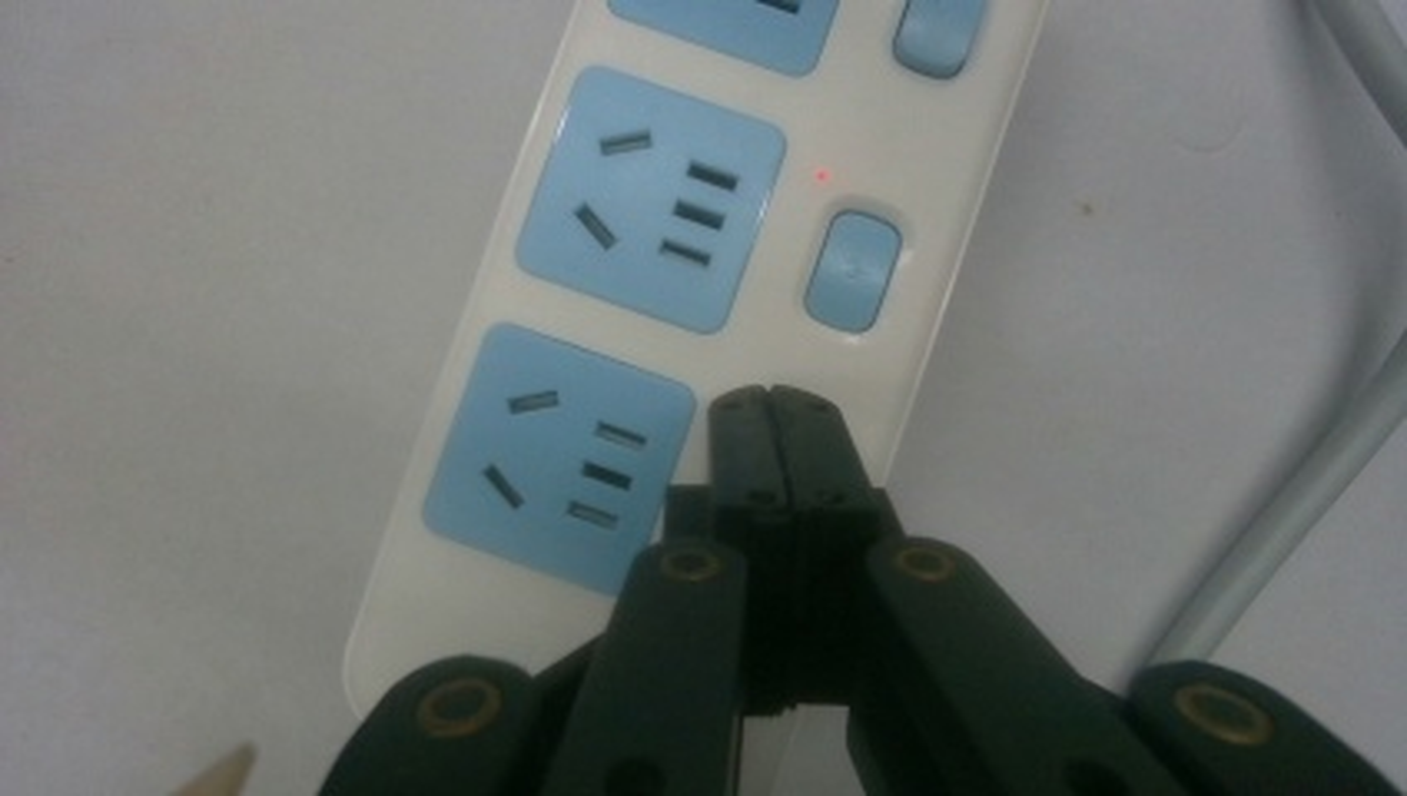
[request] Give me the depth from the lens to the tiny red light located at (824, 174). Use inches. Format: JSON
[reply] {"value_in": 4.3}
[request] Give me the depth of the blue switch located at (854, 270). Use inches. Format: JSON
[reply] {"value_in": 4.3}
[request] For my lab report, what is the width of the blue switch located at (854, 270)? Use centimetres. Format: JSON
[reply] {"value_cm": 1.1}
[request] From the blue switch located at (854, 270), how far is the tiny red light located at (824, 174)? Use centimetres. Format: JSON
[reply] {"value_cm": 1.6}
